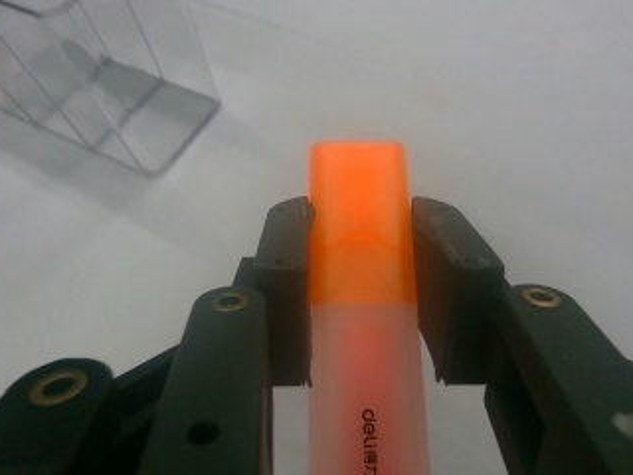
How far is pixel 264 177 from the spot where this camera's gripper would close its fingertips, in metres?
0.110

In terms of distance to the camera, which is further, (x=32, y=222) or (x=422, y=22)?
(x=422, y=22)

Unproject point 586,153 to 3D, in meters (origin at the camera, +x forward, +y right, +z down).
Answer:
(0.204, 0.131, -0.041)

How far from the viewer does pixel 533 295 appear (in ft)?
0.238

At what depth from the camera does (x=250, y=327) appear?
6.7 centimetres

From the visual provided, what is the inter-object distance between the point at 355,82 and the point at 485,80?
0.235 ft

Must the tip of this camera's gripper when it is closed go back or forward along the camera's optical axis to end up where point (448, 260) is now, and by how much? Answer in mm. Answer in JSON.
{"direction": "back", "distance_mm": 35}

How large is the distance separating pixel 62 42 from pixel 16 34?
2.5 centimetres

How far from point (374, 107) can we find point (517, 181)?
81 mm

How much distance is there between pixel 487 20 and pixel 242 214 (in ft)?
0.633

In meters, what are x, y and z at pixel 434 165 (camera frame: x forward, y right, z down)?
(0.206, 0.057, -0.035)

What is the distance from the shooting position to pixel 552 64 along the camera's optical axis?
0.235m

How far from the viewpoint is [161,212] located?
20.3 cm

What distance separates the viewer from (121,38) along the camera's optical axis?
0.168 meters

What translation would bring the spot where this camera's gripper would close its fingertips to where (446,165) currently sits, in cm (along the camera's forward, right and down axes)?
(9.4, 5.0, -4.1)

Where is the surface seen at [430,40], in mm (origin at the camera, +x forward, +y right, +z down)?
(252, 67, -117)

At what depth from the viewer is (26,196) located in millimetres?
213

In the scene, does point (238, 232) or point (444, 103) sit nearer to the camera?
point (238, 232)

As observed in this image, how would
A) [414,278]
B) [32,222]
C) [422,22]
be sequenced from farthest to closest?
[422,22] > [32,222] > [414,278]

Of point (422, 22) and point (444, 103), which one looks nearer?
point (444, 103)

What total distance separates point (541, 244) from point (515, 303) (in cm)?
12.9

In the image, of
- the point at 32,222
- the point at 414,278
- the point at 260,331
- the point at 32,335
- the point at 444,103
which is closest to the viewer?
the point at 260,331

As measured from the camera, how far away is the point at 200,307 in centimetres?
7.1

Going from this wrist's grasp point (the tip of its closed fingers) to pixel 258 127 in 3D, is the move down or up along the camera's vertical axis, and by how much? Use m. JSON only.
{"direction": "up", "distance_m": 0.064}

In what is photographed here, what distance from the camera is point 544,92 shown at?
22.5cm

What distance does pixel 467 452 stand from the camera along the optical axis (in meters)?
0.145

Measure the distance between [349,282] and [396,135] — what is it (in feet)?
0.489
